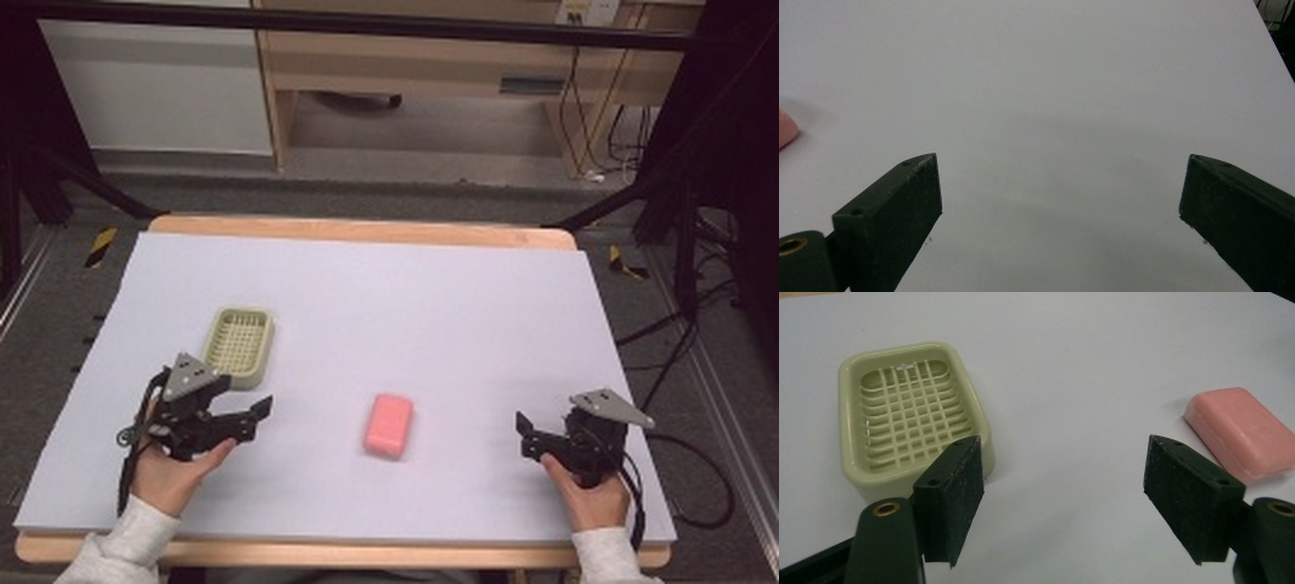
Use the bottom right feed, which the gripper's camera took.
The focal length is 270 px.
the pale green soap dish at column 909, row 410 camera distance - 19.2 cm
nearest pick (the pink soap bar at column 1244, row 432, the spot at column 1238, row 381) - The pink soap bar at column 1244, row 432
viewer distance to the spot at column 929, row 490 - 6.7 cm
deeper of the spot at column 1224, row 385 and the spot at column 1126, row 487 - The spot at column 1224, row 385
